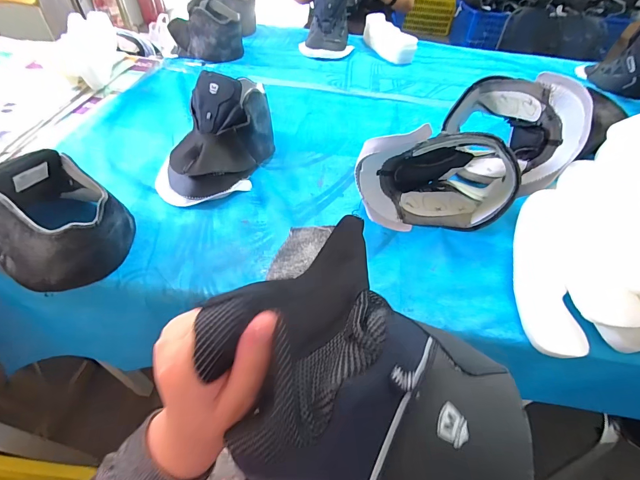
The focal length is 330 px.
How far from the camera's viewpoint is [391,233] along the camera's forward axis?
61.6 cm

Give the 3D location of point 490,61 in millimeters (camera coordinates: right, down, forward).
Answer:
(602, -626, 1157)

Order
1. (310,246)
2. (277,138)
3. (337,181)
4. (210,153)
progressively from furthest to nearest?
(277,138), (337,181), (210,153), (310,246)

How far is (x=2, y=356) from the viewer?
2.087 feet

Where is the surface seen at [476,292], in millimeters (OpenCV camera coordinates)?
(253, 85, 533)

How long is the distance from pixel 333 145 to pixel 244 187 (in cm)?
25.6

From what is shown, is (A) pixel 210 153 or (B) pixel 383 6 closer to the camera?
(A) pixel 210 153

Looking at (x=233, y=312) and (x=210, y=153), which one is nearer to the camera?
(x=233, y=312)

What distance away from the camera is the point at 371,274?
55.4cm

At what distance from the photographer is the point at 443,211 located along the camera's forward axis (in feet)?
2.115

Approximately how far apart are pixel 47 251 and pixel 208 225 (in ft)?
0.754

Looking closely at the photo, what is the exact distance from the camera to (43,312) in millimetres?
624

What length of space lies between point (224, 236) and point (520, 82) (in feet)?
2.003

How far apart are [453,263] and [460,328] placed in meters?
0.121

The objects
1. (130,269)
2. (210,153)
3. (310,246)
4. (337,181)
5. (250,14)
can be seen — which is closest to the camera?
(310,246)

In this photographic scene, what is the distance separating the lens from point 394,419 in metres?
0.172

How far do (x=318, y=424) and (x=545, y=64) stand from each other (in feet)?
4.793

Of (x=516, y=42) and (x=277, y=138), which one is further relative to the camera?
(x=516, y=42)

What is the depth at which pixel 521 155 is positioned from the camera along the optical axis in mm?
650

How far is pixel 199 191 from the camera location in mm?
649

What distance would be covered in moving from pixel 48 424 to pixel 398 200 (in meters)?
1.130

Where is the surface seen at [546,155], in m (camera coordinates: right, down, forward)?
(0.416, -0.155, 0.600)

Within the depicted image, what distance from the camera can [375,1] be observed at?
61.33 inches
